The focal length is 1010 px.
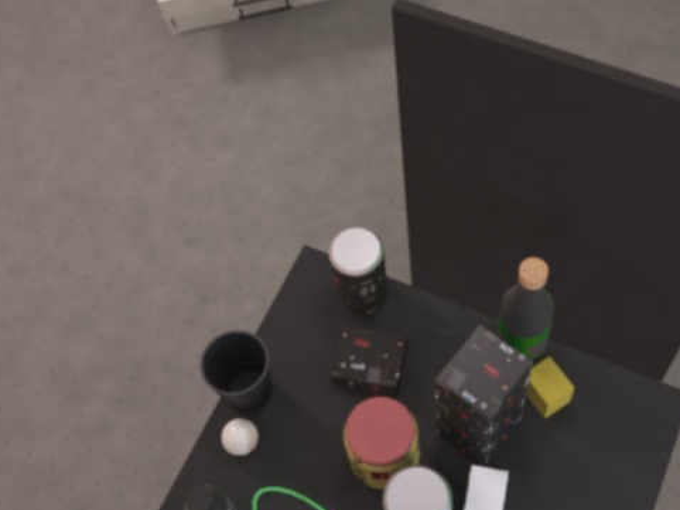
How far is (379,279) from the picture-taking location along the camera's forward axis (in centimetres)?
124.6

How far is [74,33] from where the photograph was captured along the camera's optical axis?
280.2 centimetres

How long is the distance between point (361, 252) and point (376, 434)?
0.221 m

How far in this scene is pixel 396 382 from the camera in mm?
1238

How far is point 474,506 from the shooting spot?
1154 mm

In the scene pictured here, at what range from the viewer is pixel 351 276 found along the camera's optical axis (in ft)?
3.975

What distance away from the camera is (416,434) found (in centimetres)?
114.6

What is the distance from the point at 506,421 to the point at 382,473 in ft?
0.503

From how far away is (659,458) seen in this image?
3.906ft

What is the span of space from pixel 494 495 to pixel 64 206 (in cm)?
167.8

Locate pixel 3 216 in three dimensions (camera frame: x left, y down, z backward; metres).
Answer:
(0.825, -0.095, -2.550)

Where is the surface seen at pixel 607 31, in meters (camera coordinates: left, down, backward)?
(-0.713, -0.596, -2.645)

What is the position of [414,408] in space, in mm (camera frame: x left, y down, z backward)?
(-93, 190, -1248)

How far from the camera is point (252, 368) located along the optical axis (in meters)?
1.279

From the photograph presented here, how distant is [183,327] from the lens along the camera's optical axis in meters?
2.366
